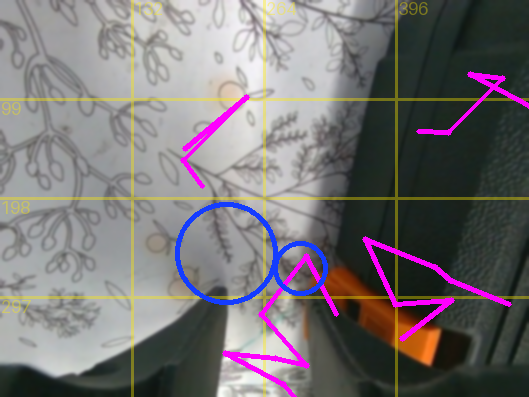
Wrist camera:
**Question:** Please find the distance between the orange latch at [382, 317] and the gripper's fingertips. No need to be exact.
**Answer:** 47 mm from the fingertips.

